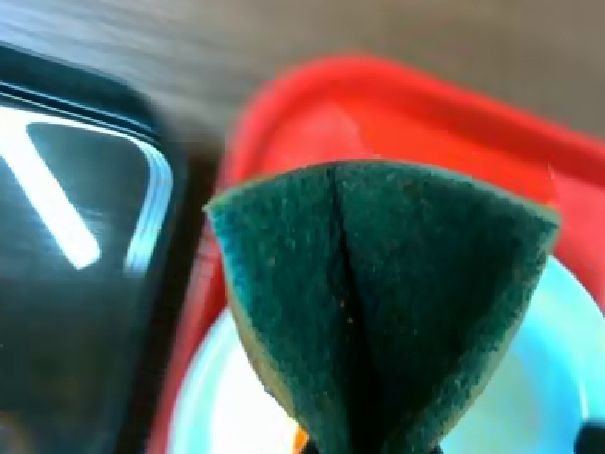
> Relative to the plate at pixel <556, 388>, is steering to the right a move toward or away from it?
toward
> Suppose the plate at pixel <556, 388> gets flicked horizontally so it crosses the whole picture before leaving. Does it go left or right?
left
